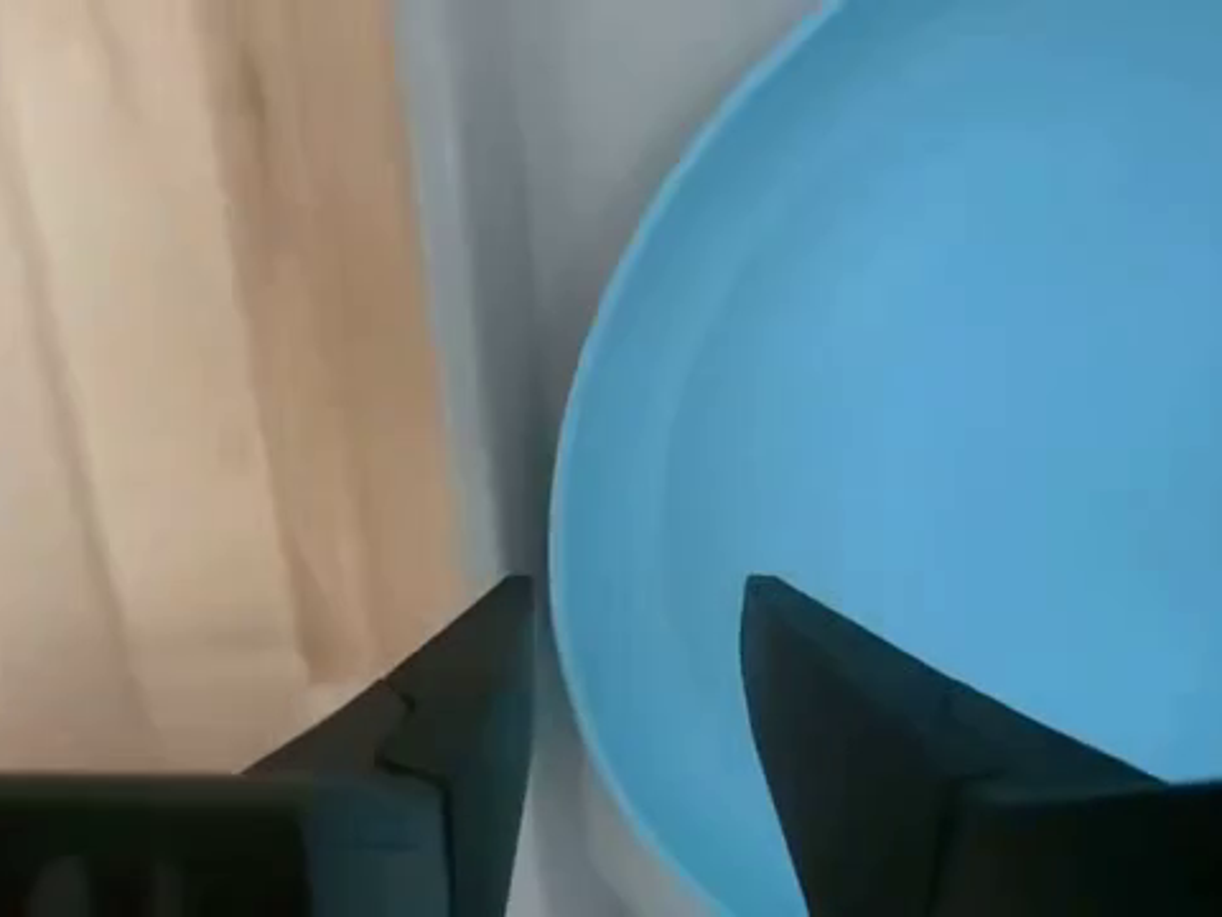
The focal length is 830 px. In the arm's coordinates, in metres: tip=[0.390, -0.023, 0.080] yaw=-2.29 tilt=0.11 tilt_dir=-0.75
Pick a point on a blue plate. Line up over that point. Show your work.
Blue plate: at (973, 390)
Spot straight below the gripper: (612, 488)
Offset right in the picture ≈ 0.081 m
Offset up in the picture ≈ 0.017 m
Picture right, in the arm's axes = (cos(yaw), sin(yaw)) = (cos(-2.29), sin(-2.29)) = (-0.659, -0.752)
Picture up, in the arm's axes = (-sin(yaw), cos(yaw)) = (0.752, -0.659)
Move = offset right × picture right + offset up × picture up = 0.081 × (-0.659, -0.752) + 0.017 × (0.752, -0.659) = (-0.041, -0.072) m
Goal = tip + move = (0.390, -0.023) + (-0.041, -0.072) = (0.349, -0.095) m
Distance to move = √((-0.041)² + (-0.072)²) = 0.083 m
Lined up before moving (within 0.02 m)? 0.083 ≥ 0.02, so no
